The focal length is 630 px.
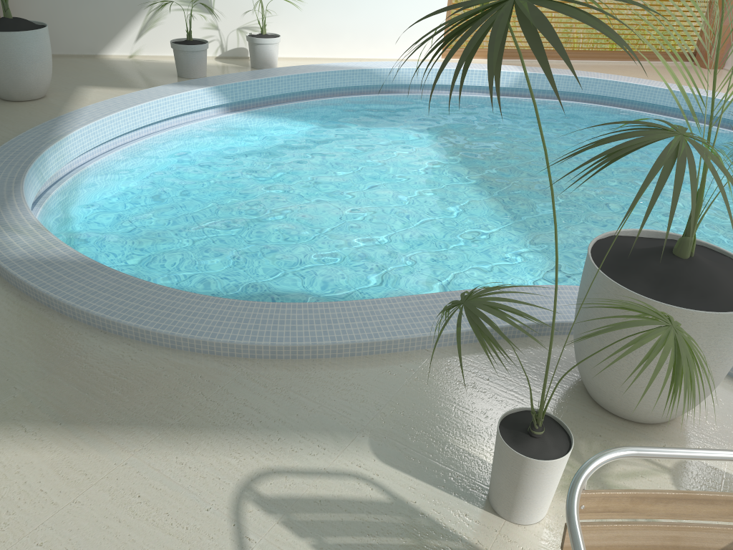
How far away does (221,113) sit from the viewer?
6.90 meters

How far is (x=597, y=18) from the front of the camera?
4.16 ft

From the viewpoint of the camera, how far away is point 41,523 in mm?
2059

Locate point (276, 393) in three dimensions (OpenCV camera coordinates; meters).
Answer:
(-0.38, 0.50, 2.67)

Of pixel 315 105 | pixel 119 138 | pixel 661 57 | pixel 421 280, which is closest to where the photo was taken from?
pixel 661 57

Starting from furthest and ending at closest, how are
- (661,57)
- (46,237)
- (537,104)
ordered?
(537,104) > (46,237) > (661,57)

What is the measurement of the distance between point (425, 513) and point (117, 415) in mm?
1257

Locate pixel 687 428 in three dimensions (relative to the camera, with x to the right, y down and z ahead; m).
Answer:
(1.33, 0.64, 2.63)

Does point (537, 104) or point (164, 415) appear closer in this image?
point (164, 415)

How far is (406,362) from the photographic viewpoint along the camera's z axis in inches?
114

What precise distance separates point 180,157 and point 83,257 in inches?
98.4

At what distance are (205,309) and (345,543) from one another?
1.39m

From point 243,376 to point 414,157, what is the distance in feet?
12.4

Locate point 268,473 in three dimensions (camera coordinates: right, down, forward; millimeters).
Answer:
(-355, 717, 2292)

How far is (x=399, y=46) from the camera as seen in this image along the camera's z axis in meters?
8.49

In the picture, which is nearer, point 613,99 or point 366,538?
point 366,538

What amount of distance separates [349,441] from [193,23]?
269 inches

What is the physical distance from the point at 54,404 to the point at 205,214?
238 cm

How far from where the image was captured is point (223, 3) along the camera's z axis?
7758mm

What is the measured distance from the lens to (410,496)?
7.35 ft

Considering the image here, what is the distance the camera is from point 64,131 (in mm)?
5097

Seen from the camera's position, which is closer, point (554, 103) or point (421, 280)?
point (421, 280)

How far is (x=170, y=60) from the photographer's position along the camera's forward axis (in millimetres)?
7801
